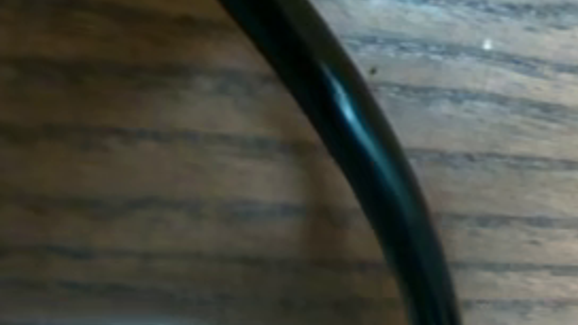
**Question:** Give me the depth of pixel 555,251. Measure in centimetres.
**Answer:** 8.7

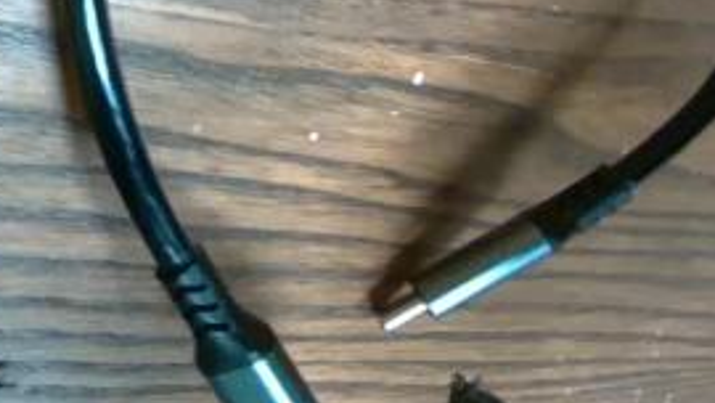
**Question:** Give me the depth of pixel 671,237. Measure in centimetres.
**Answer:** 18.7

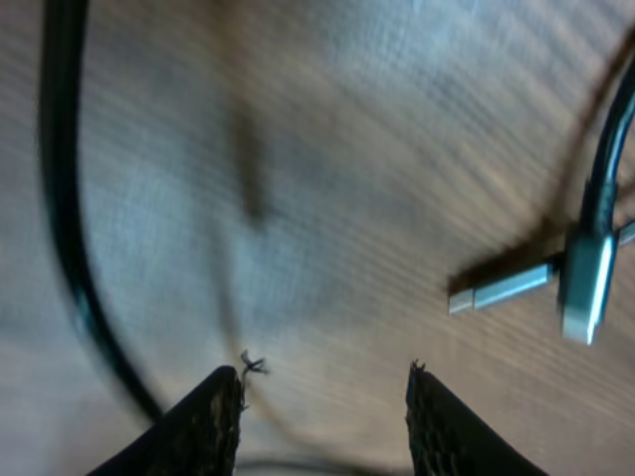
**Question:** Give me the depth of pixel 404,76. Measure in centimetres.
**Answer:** 9.5

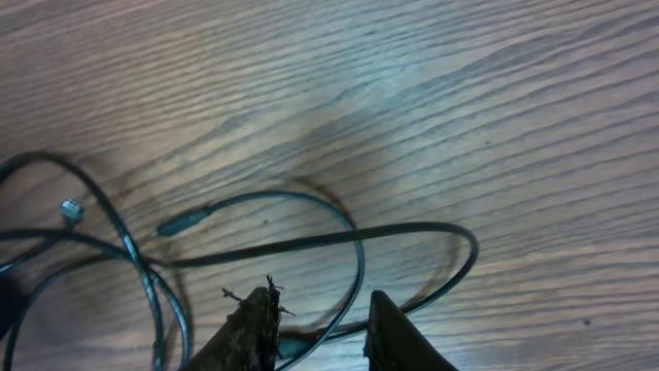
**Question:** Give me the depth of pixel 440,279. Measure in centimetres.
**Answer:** 20.1

